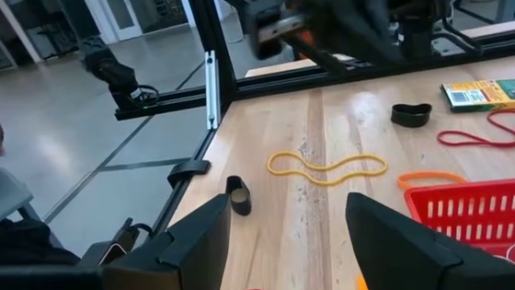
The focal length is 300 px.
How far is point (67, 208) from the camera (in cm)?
197.0
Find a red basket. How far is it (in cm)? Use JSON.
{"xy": [493, 214], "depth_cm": 22.5}
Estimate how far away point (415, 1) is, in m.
0.47
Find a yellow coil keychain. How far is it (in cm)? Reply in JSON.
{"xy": [280, 172], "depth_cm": 37.9}
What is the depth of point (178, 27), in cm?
535.9
